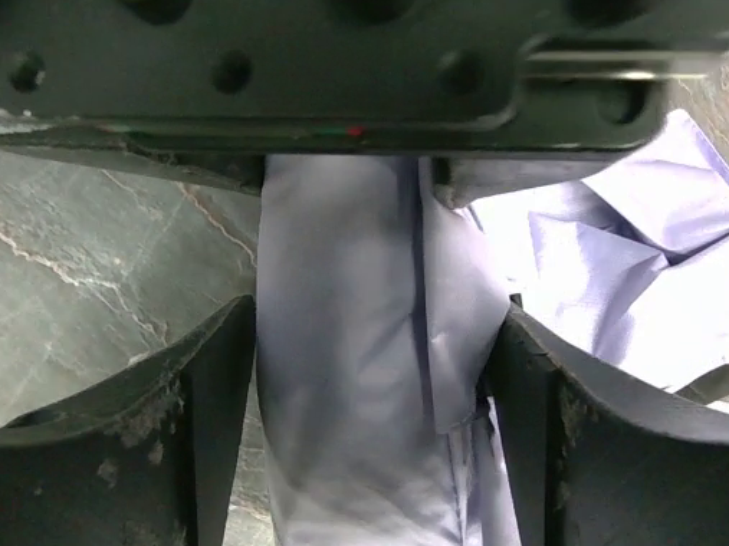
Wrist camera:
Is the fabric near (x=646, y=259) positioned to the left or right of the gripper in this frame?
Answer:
right
